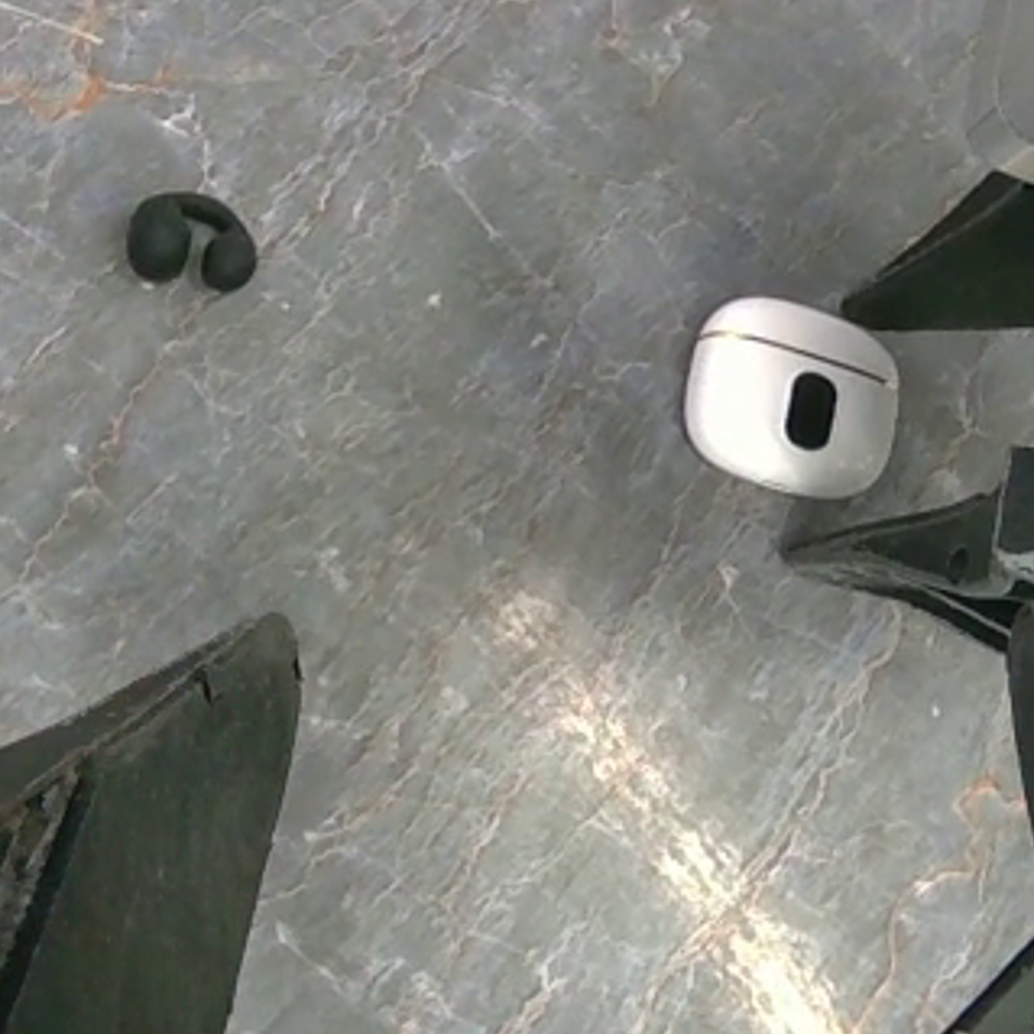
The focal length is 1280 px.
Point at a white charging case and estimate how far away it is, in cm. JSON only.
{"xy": [795, 387], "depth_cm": 30.2}
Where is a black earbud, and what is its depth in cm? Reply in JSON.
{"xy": [163, 238], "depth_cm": 26.5}
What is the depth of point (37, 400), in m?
0.26
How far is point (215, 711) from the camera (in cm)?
12.3
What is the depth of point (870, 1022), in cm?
30.7
